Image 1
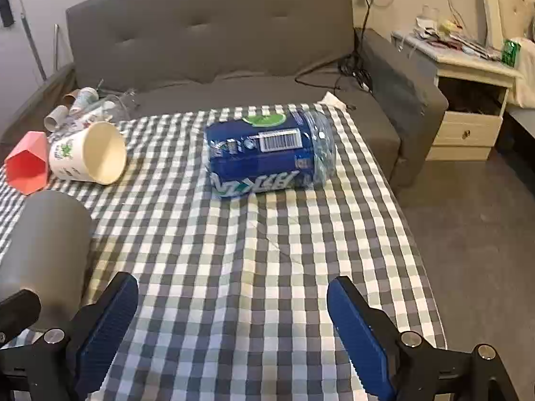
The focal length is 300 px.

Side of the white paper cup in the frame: left.
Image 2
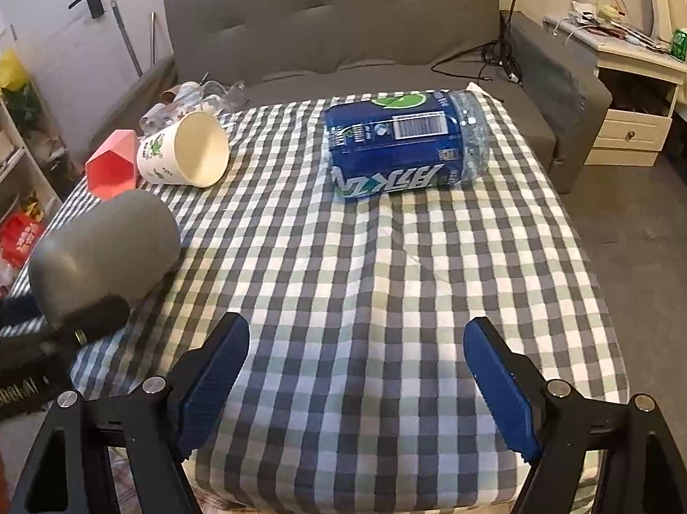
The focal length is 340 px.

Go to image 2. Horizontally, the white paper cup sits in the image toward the left.
